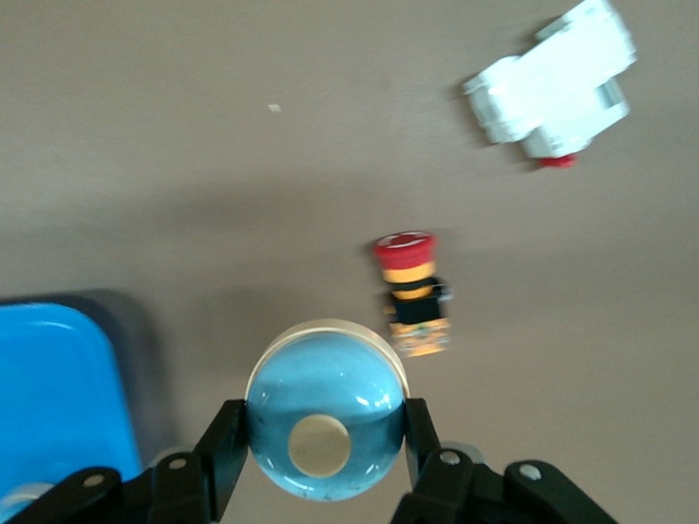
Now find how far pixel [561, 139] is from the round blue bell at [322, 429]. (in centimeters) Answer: About 21.0 centimeters.
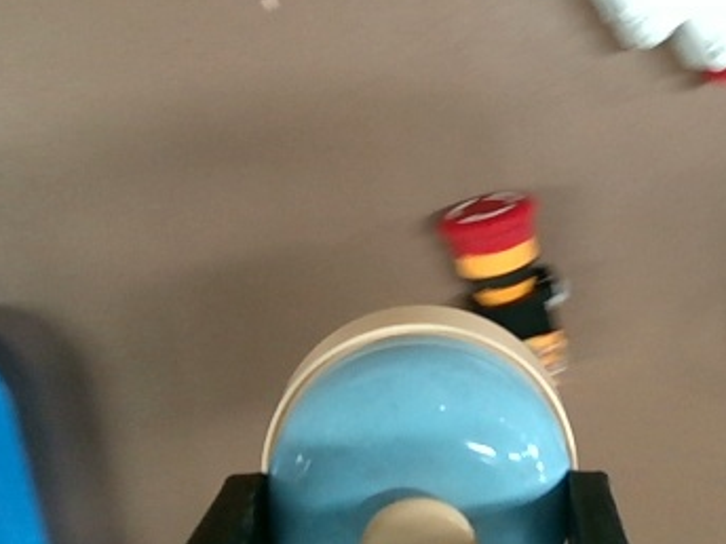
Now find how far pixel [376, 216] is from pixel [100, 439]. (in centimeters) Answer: About 15.6 centimeters.
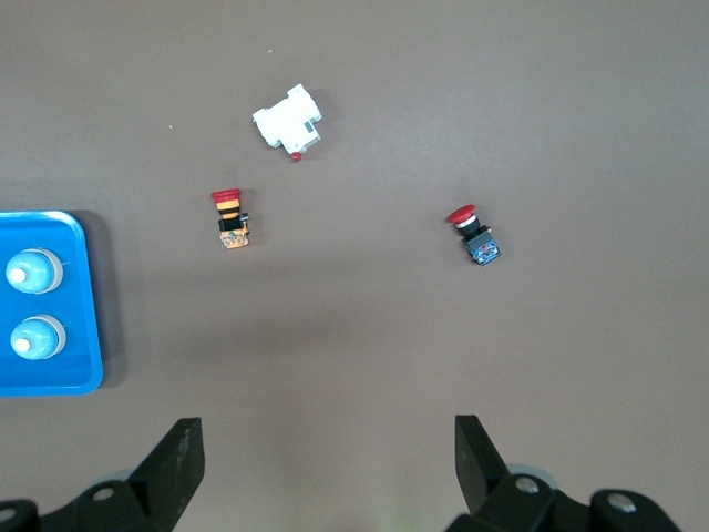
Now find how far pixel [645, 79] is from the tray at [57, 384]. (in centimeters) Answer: About 91.5 centimeters.
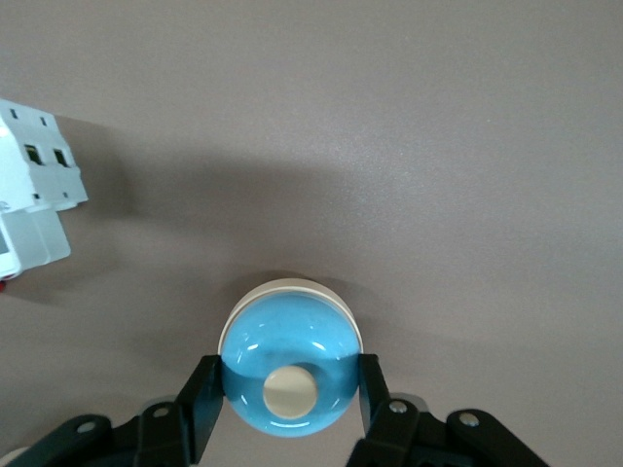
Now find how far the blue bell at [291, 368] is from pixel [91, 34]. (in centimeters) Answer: About 17.0 centimeters.
